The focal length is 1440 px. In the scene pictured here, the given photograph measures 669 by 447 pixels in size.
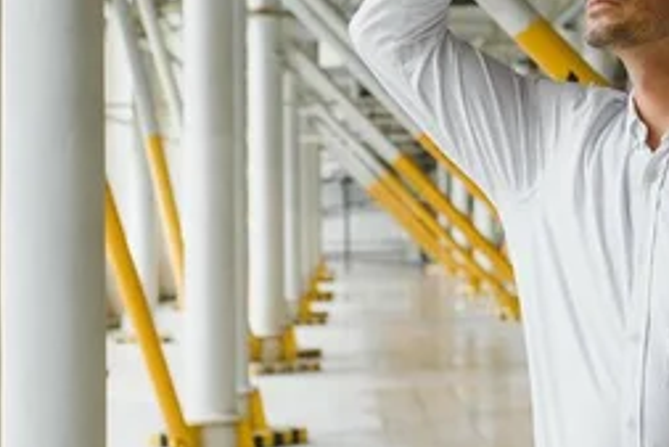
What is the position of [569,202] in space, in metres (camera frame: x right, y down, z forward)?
(0.38, -0.03, 2.31)

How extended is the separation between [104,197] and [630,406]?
10.1 ft

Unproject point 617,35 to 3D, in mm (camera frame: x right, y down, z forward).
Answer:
(442, -293, 2213)

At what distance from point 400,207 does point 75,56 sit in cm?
2093

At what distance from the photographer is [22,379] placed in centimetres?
479

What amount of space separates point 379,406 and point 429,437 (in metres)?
2.04

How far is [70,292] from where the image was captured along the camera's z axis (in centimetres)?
478

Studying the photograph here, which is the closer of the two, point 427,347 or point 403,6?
point 403,6

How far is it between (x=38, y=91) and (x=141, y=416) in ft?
29.5

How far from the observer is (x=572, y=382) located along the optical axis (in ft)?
7.41

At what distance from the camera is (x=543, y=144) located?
8.06ft

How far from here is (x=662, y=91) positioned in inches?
89.2

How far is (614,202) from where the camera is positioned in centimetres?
223

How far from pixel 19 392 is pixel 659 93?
305 centimetres

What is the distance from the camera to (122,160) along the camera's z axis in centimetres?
2640

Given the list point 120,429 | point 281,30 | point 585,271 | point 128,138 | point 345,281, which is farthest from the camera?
point 345,281

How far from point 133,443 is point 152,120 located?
3265 mm

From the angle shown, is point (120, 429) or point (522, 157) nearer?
point (522, 157)

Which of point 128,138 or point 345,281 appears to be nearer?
point 128,138

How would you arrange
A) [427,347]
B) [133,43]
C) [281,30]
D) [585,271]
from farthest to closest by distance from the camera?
[427,347], [281,30], [133,43], [585,271]

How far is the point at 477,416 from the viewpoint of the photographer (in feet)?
42.5

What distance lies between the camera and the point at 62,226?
15.5 ft

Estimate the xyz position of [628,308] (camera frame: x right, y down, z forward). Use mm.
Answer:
(445, 129, 2159)
